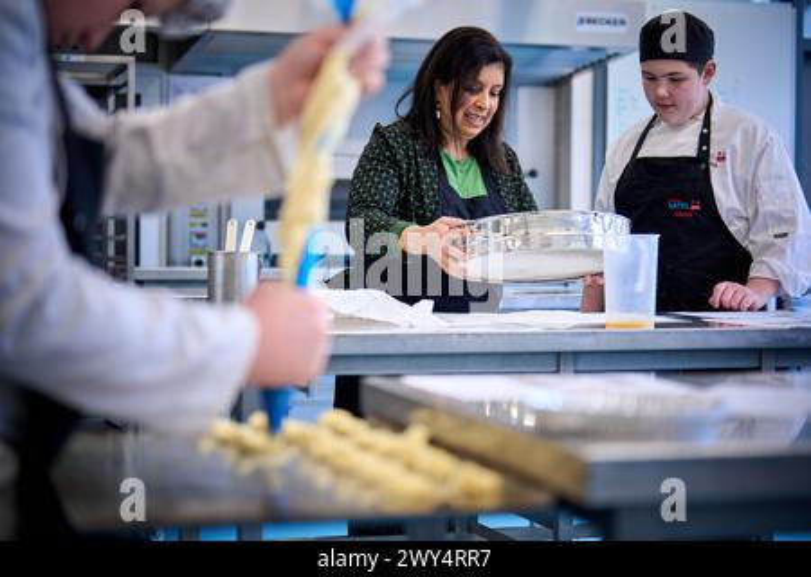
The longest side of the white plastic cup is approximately 0.2 metres.
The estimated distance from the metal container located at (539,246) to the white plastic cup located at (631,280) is 0.4 metres.
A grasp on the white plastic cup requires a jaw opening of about 0.1 metres.
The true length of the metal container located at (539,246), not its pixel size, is 0.4 metres.
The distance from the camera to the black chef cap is 4.7 metres.
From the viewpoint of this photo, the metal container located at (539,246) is 4.1 metres away.
